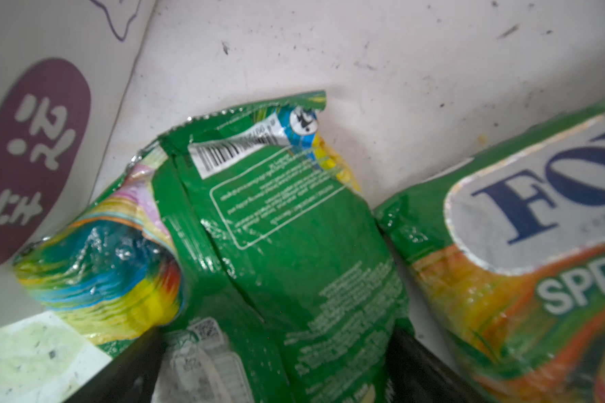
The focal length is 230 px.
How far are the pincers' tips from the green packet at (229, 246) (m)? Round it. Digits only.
0.05
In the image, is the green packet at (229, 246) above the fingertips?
yes
